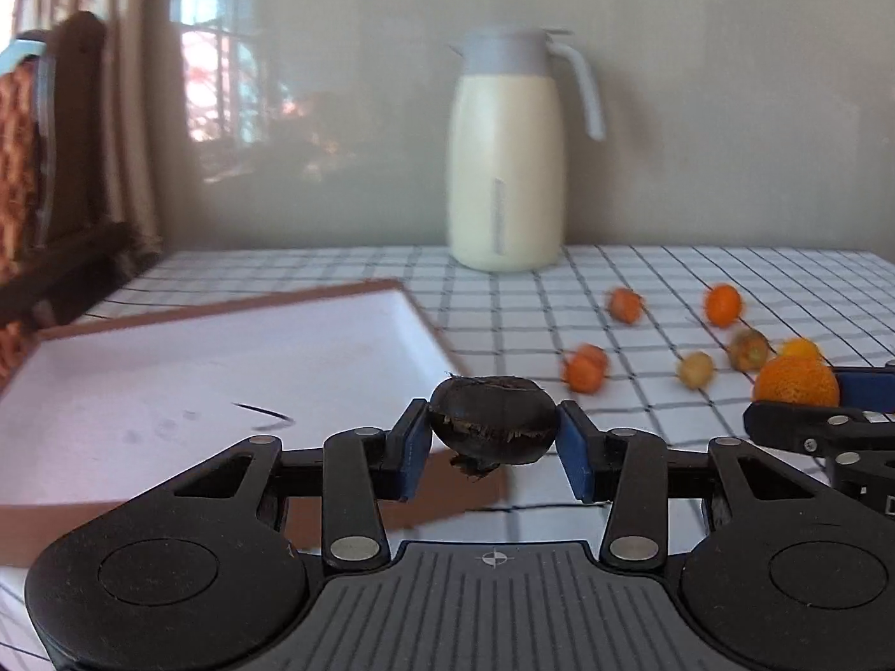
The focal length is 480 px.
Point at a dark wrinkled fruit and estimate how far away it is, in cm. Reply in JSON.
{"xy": [493, 421], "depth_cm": 13.1}
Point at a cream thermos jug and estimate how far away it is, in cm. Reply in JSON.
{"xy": [507, 137], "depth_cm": 47.9}
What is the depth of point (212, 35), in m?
0.537
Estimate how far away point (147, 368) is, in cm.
30.9
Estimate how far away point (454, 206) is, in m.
0.531
